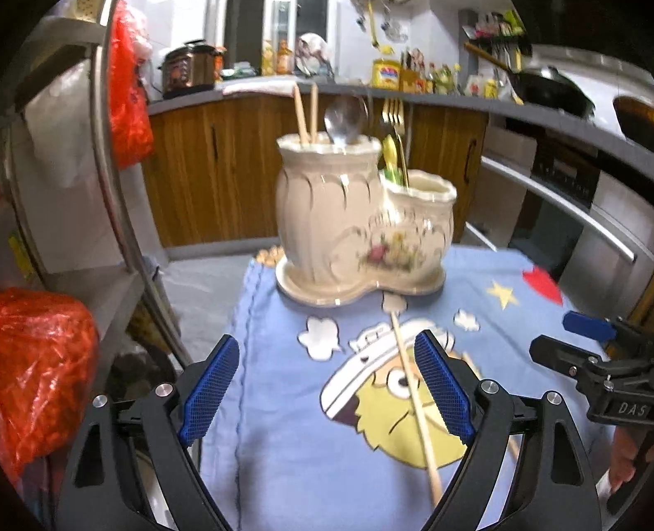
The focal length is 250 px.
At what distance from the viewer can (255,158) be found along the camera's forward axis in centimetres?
95.7

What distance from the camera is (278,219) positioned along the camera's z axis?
0.207m

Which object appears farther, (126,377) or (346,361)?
(126,377)

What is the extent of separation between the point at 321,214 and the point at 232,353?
11.6 centimetres

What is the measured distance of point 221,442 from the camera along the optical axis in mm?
132

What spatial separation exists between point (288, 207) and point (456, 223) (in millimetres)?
765

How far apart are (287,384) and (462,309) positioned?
19.8 centimetres

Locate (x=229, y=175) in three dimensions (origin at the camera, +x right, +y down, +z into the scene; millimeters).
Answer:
(-412, -383, 976)

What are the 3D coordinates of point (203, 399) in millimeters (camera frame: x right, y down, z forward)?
(-42, 46, 71)

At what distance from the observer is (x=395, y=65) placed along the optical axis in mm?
1075

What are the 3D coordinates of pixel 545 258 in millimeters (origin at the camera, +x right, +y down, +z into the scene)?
(521, -19, 439)

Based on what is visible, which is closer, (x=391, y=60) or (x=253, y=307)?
(x=253, y=307)

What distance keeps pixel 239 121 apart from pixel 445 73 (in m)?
1.127

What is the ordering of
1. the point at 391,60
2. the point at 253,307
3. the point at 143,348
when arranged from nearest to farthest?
the point at 253,307 → the point at 143,348 → the point at 391,60

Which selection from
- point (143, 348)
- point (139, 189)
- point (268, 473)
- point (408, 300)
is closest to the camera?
point (268, 473)

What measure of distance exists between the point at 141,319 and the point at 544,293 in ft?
2.999

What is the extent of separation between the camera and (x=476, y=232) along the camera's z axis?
64.2 centimetres

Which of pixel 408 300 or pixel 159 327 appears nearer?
pixel 408 300

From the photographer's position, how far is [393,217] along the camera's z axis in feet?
0.678

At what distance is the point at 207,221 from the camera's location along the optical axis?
1079mm

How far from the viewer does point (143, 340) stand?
547 mm

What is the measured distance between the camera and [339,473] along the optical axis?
12.3 centimetres

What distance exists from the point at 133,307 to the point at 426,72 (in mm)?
1555
